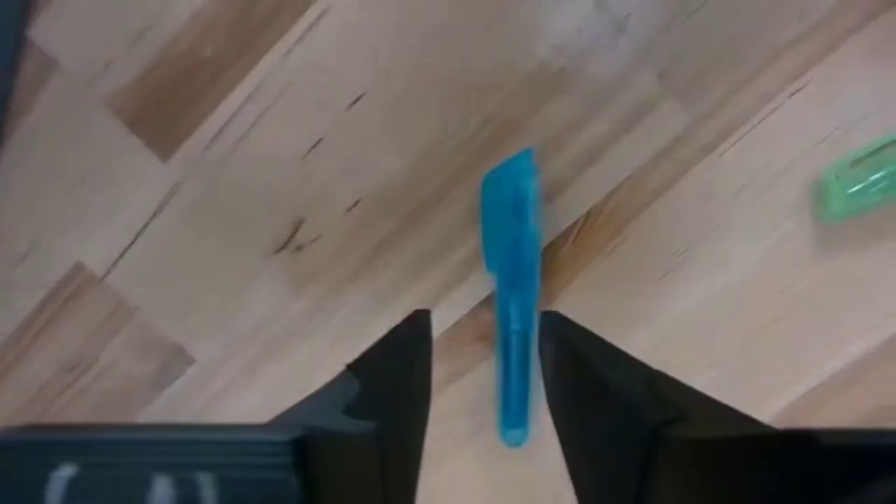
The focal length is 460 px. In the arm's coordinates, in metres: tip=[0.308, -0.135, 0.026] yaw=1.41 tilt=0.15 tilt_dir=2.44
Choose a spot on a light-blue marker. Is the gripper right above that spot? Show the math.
Light-blue marker: at (511, 266)
Going straight down, the gripper lands at: (478, 300)
Gap right in the image: about 0.008 m
Gap up in the image: about 0.012 m
Image right, in the arm's axes = (cos(yaw), sin(yaw)) = (cos(1.41), sin(1.41)) = (0.160, 0.987)
Image up, in the arm's axes = (-sin(yaw), cos(yaw)) = (-0.987, 0.160)
Move = gap right * image right + gap up * image up = 0.008 * (0.160, 0.987) + 0.012 * (-0.987, 0.160) = (-0.011, 0.010) m
Goal = tip + move = (0.308, -0.135) + (-0.011, 0.010) = (0.297, -0.125) m
Length of the move = sqrt((-0.011)^2 + 0.010^2) = 0.015 m
Lined up (within 0.02 m)? 0.015 < 0.02, so yes
